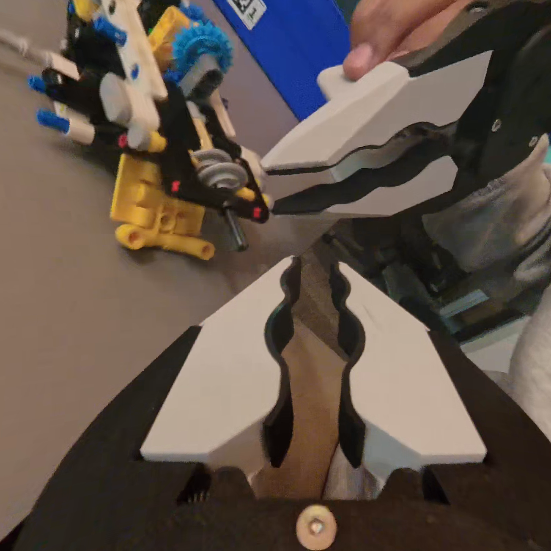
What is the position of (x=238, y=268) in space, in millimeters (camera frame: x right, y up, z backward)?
(-19, 3, -187)

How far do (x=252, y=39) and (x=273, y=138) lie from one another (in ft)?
0.542

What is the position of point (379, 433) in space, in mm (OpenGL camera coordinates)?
(21, -32, -64)

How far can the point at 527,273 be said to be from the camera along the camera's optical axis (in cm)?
27.5

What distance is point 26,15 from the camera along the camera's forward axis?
17.4 centimetres

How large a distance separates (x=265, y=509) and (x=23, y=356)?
0.266 feet

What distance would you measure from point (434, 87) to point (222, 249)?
0.397ft

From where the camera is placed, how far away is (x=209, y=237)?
18.4 centimetres

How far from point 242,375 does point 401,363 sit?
39 mm

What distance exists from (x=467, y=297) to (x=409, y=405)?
4044mm

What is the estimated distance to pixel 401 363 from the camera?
0.260 ft

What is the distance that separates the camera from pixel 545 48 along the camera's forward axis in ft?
0.448

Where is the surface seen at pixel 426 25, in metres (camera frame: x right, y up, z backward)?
(0.069, 0.113, -0.154)

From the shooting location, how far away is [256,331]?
0.094 metres

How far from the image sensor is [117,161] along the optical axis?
0.164 m

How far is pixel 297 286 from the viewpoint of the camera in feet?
0.397

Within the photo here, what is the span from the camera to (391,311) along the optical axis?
9.7 cm
